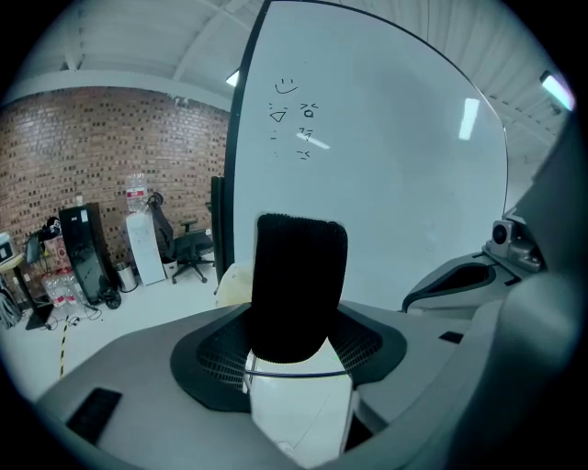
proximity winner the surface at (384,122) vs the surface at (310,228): The surface at (310,228)
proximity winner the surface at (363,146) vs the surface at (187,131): The surface at (363,146)
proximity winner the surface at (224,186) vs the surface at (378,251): The surface at (224,186)
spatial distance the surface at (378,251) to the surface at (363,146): 21.3cm
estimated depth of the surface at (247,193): 23.3cm
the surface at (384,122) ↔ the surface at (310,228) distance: 28.9cm
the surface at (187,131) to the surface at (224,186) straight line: 228.2cm
